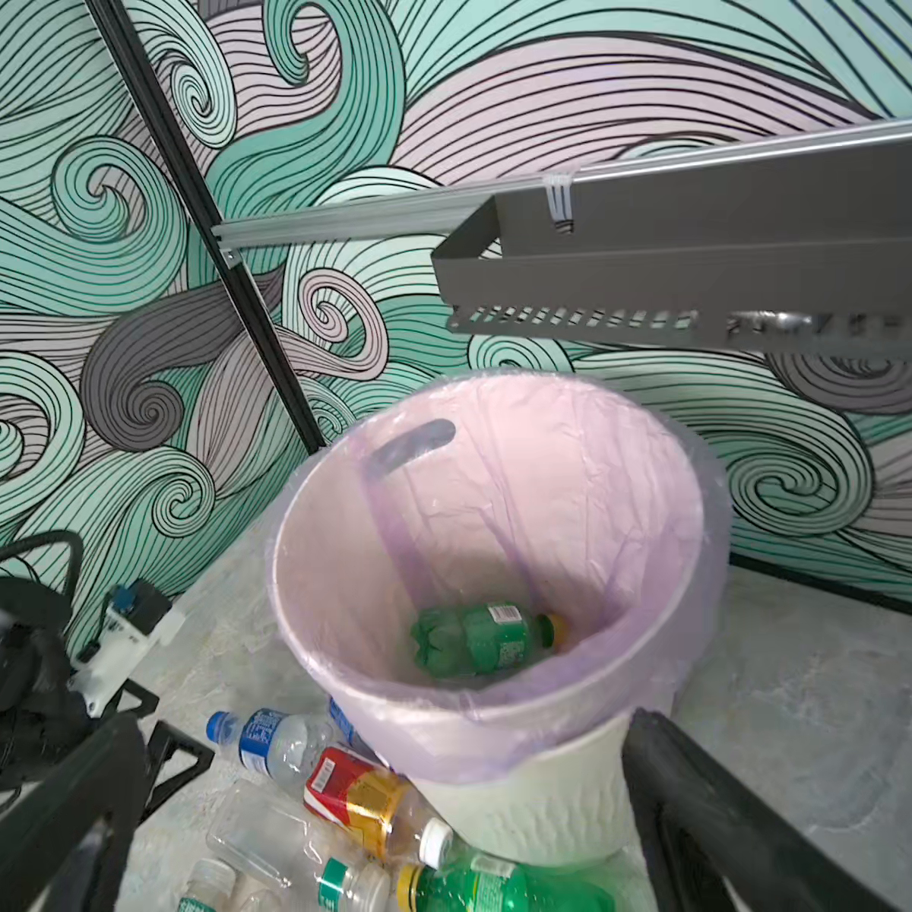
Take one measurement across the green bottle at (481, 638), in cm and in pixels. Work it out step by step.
Actual size ≈ 15.3 cm
Edge pixels: (416, 646), (565, 630)
Size in the image = sqrt((565 - 416)^2 + (646 - 630)^2) = 150 px
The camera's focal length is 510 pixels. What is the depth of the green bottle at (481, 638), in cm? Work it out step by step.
Depth = focal length * actual size / size in the image = 510 * 15.3 / 150 = 52.0 cm
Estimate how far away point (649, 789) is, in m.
0.085
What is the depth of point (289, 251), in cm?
73.4
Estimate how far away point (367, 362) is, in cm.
78.4
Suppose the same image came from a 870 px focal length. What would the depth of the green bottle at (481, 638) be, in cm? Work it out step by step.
Depth = focal length * actual size / size in the image = 870 * 15.3 / 150 = 88.7 cm
